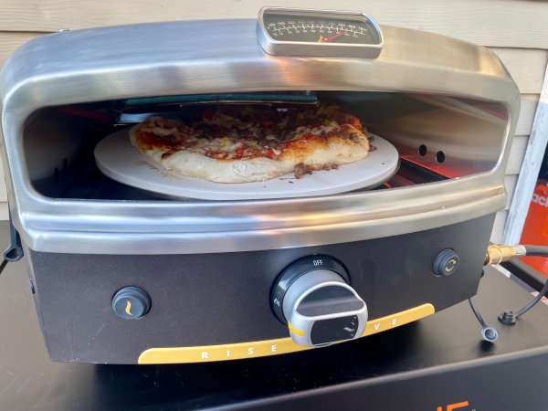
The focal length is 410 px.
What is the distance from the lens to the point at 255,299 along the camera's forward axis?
1.60ft

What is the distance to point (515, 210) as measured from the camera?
1540 mm

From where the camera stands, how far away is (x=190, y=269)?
0.46 m

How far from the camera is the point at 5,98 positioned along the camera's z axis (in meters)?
0.39

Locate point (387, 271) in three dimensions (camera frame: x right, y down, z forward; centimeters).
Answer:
(15, 9, 53)

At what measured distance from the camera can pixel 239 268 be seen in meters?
0.47

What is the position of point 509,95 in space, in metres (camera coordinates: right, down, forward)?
(0.31, -0.15, 0.54)

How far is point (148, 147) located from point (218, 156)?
0.38ft

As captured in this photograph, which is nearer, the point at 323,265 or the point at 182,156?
the point at 323,265

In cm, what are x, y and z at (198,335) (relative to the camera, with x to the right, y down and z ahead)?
(-9, 16, 49)

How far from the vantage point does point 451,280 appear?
59 cm

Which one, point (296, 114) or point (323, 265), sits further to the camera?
point (296, 114)

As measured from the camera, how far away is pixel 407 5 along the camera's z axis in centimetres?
118

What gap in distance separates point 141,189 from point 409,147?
1.59ft

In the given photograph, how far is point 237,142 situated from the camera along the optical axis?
662 mm

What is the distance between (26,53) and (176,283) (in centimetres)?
29

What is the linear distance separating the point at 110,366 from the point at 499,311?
0.63 metres

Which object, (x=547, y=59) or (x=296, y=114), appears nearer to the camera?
(x=296, y=114)

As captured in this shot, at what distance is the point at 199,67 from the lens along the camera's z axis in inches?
15.6

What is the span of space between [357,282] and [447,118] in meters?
0.33

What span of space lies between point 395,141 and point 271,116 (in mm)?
253

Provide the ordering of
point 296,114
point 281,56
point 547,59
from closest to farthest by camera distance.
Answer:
point 281,56 → point 296,114 → point 547,59

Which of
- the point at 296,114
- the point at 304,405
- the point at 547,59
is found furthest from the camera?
the point at 547,59
